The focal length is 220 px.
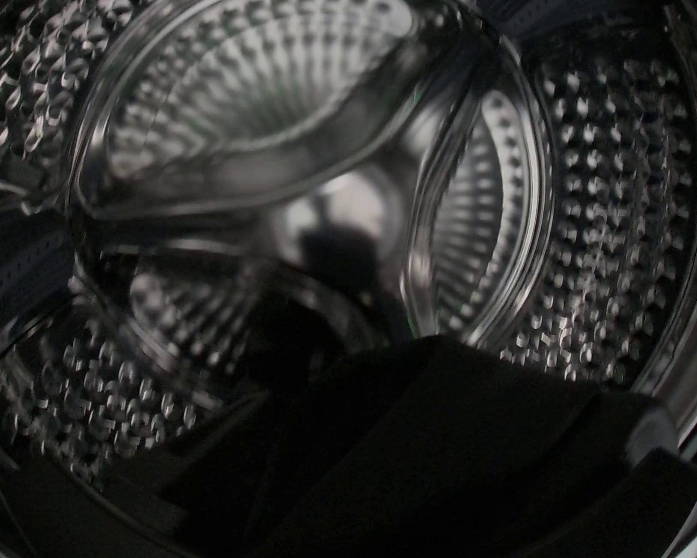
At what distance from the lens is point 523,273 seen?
0.762 ft

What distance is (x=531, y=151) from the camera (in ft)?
0.60

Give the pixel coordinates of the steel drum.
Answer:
(298, 122)

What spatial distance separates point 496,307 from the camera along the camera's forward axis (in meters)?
0.25

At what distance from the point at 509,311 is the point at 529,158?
189mm

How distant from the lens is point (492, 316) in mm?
256

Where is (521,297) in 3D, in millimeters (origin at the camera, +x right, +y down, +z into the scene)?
(220, 24, 238)

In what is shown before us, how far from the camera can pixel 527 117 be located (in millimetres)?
164

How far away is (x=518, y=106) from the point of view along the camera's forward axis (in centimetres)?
15.9

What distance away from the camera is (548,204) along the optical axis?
7.74 inches

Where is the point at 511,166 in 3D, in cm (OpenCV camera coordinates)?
(17.8, -12.4, 19.3)

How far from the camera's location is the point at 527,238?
0.22 m
